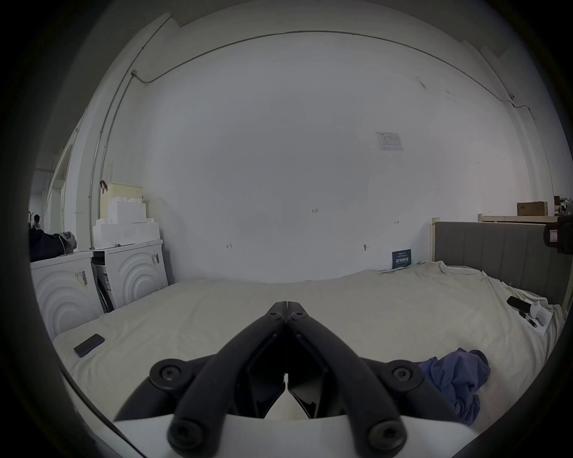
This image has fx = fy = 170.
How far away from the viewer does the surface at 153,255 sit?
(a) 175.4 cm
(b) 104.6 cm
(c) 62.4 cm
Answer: b
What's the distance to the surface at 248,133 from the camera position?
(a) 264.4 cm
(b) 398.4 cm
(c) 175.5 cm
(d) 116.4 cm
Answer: d
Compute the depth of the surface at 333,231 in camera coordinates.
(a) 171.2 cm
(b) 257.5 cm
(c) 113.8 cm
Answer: c
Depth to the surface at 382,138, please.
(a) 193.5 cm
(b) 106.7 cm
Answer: b
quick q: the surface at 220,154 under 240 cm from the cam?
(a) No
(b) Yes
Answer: b
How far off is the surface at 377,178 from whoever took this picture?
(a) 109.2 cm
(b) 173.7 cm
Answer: a
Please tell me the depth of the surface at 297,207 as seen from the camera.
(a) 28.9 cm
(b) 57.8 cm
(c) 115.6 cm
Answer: c
